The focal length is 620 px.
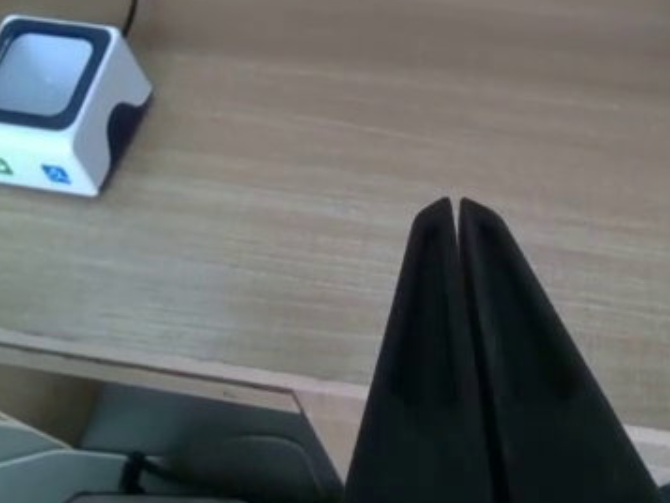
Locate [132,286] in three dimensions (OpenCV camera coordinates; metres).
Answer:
(-0.135, 0.023, 0.430)

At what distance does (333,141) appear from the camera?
0.482m

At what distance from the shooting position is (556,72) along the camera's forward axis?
1.649 ft

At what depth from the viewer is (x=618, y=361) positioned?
1.216ft

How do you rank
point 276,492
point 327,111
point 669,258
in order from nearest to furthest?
point 669,258 → point 327,111 → point 276,492

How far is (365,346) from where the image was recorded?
1.291ft

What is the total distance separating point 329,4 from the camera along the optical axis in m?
0.568

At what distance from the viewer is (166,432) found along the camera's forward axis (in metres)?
1.110

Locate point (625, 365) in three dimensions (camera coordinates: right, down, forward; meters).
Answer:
(0.183, 0.072, 0.370)

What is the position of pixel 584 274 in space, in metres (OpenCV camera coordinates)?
(0.170, 0.016, 0.403)

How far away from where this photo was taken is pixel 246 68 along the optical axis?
532 millimetres

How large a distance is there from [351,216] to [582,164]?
0.181 metres

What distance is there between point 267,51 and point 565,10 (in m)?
0.273

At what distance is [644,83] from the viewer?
489 millimetres

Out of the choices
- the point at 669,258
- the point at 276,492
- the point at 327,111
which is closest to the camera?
the point at 669,258

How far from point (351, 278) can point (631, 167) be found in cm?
23.1

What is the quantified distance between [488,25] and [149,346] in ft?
1.283

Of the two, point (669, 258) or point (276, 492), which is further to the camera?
point (276, 492)

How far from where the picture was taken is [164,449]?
1.095 meters

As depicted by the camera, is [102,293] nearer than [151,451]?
Yes

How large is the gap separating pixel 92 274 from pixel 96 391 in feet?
2.654

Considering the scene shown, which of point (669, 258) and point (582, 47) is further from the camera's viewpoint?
point (582, 47)

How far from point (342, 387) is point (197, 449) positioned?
0.780 meters
